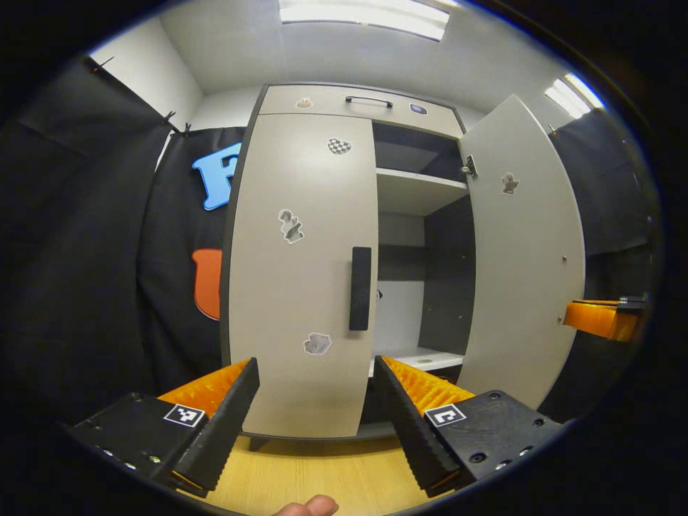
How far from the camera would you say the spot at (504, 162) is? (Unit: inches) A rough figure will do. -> around 12 in
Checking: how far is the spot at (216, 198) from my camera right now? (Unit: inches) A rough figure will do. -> around 30 in
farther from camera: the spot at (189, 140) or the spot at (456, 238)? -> the spot at (189, 140)
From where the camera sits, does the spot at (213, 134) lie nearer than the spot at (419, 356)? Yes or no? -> no
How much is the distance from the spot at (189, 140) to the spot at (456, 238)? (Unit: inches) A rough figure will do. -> around 46 in
